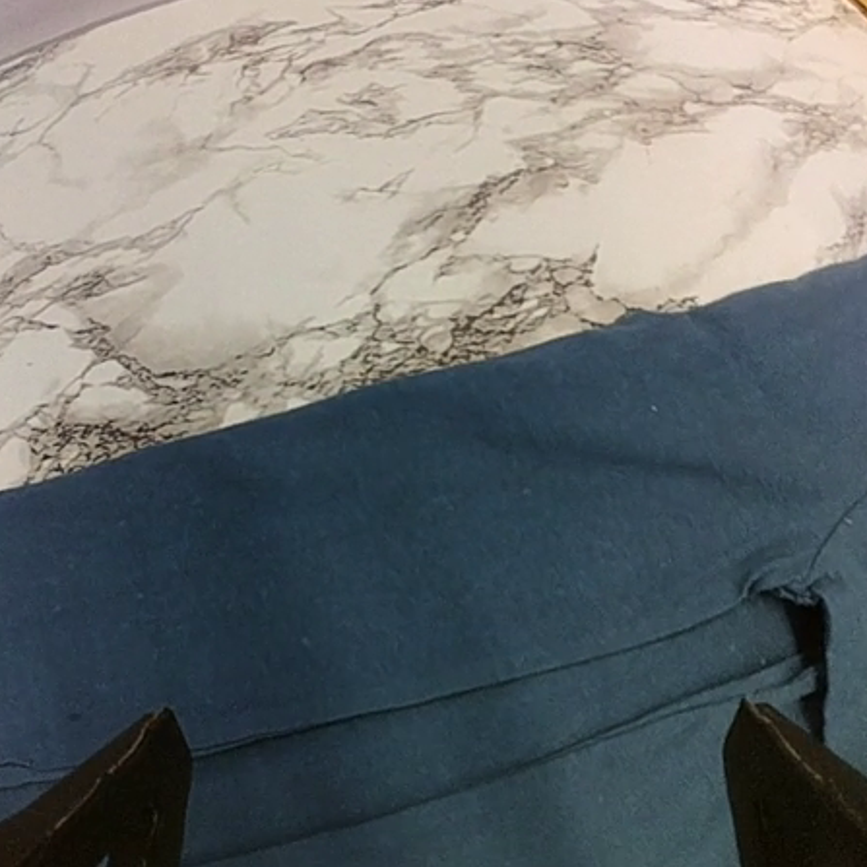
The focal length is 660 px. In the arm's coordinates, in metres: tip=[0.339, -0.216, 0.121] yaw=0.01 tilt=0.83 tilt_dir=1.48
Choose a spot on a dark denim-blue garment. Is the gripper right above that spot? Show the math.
Dark denim-blue garment: pixel (452, 617)
Where the gripper would land: (424, 715)
Gap right in the picture ≈ 0.010 m
Gap up in the picture ≈ 0.032 m
Picture right, in the arm's axes = (cos(yaw), sin(yaw)) = (cos(0.01), sin(0.01)) = (1.000, 0.010)
Picture up, in the arm's axes = (-sin(yaw), cos(yaw)) = (-0.010, 1.000)
Move = gap right × picture right + gap up × picture up = 0.010 × (1.000, 0.010) + 0.032 × (-0.010, 1.000) = (0.010, 0.032) m
Target = tip + move = (0.339, -0.216) + (0.010, 0.032) = (0.349, -0.184) m
Distance to move = √(0.010² + 0.032²) = 0.034 m
Lined up (within 0.02 m)? 0.034 ≥ 0.02, so no
